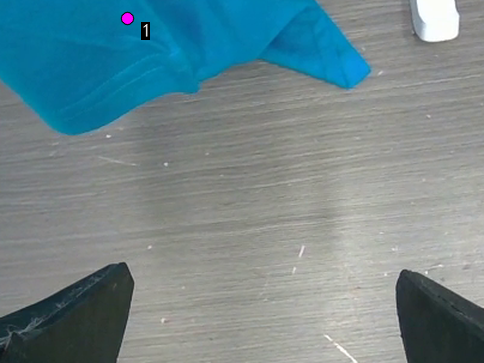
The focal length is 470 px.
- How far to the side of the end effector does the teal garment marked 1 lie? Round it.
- 2in to the left
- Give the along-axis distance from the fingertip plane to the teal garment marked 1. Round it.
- ~3in
